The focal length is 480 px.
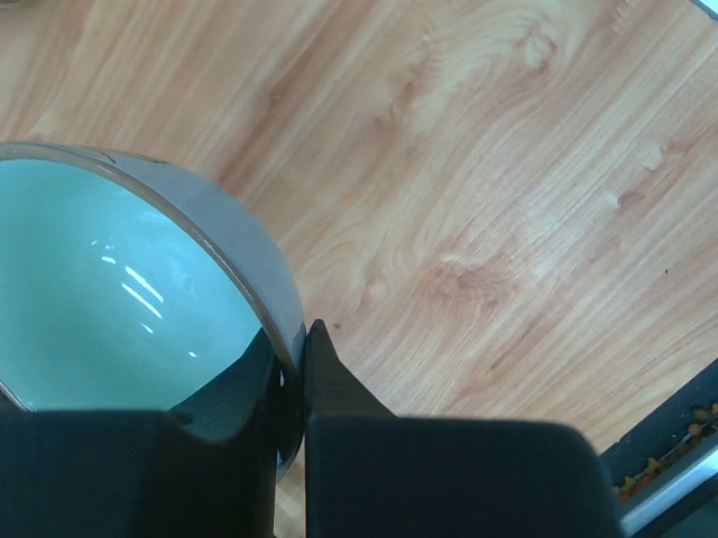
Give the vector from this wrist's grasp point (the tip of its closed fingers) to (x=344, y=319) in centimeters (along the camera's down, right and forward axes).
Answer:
(1.0, 1.1, 12.7)

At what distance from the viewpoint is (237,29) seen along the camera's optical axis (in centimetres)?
25.5

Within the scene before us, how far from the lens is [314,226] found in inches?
10.57

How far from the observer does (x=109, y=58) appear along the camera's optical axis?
267mm

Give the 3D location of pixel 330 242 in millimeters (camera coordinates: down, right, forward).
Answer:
(-15, -16, 269)

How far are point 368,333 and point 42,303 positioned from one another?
16.8 cm

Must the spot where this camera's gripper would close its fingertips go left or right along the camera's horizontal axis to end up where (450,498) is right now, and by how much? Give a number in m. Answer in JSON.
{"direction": "right", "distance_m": 0.025}

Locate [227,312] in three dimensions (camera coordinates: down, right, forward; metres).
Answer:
(0.015, -0.044, 0.159)

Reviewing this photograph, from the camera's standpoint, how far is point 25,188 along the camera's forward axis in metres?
0.13

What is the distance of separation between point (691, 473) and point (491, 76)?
0.754 feet

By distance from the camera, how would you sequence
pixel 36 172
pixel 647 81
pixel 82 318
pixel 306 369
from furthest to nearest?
pixel 647 81 > pixel 82 318 > pixel 36 172 > pixel 306 369

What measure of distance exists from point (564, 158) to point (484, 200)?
4.2 centimetres

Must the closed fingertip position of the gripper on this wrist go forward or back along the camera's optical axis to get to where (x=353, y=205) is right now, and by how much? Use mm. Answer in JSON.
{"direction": "forward", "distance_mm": 115}

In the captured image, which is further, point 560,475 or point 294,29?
point 294,29

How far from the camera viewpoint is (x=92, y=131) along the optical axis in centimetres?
27.6

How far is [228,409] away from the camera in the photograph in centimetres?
7.7

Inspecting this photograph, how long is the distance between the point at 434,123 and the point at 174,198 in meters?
0.17

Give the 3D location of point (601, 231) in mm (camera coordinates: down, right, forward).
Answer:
(-19, 120, 249)

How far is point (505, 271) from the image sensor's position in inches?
10.20

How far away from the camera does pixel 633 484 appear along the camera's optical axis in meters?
0.27

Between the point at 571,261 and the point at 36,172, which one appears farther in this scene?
the point at 571,261

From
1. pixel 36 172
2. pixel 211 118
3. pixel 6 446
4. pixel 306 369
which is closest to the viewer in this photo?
pixel 6 446

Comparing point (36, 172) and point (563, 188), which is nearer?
point (36, 172)

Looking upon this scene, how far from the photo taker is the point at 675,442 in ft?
0.88

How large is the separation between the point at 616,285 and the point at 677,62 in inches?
4.20

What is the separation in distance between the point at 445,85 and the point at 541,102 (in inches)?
1.84

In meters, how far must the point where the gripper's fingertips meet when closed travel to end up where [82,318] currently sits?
0.08
